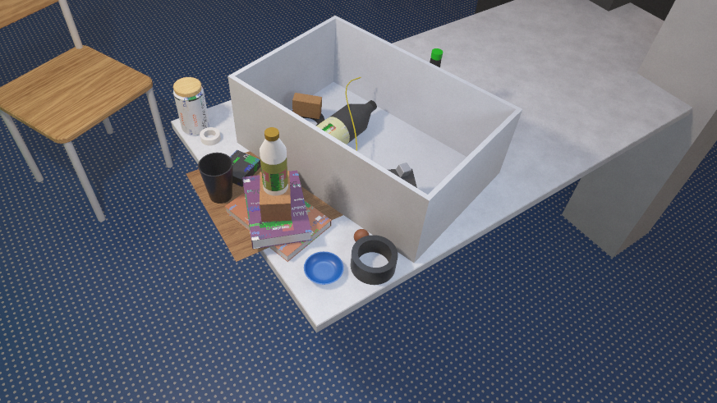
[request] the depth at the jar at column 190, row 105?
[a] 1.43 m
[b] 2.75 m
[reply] a
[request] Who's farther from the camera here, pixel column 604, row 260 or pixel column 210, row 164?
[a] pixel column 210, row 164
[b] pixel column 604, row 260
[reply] b
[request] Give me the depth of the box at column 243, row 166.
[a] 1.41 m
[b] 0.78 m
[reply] a
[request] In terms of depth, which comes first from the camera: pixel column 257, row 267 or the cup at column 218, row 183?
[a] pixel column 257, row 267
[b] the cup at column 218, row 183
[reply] b
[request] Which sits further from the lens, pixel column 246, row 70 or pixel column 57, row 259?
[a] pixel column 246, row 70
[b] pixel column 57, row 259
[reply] b
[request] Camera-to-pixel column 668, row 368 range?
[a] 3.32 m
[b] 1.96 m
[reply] b
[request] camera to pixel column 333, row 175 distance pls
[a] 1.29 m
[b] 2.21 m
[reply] a
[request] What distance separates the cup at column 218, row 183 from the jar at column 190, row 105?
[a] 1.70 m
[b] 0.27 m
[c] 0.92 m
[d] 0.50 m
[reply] b
